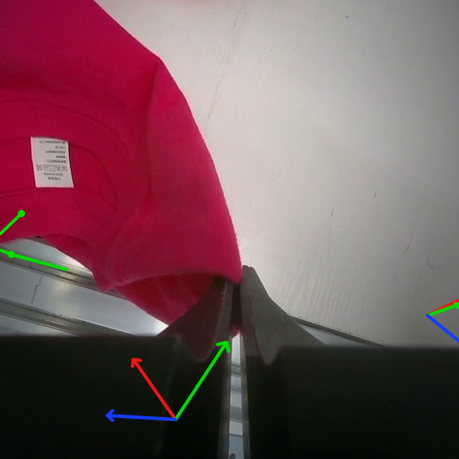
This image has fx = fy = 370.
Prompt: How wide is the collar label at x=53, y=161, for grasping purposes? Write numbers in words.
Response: twenty millimetres

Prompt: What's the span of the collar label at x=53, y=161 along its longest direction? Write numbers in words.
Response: thirty millimetres

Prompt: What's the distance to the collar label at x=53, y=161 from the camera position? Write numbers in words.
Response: two hundred twenty-two millimetres

